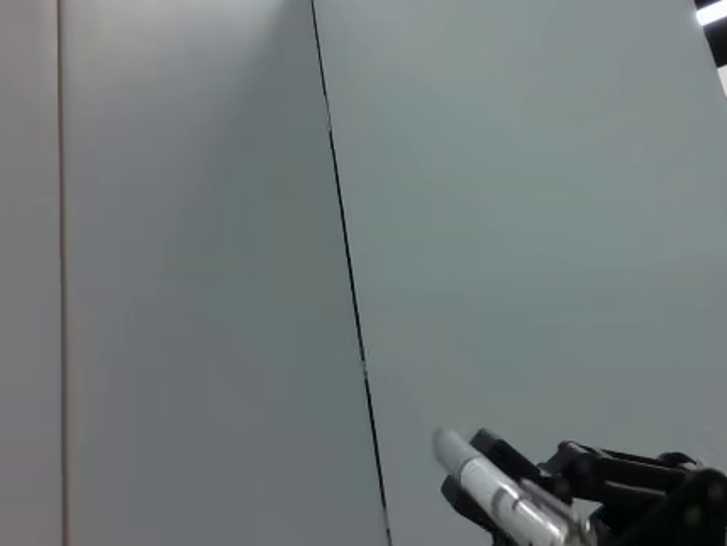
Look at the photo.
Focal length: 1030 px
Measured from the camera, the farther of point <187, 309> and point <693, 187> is point <693, 187>.
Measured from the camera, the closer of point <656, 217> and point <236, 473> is point <236, 473>.
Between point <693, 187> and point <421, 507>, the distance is 38.5 centimetres.
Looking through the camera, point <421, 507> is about 92.4 centimetres away.
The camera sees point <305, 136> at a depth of 102.3 centimetres.
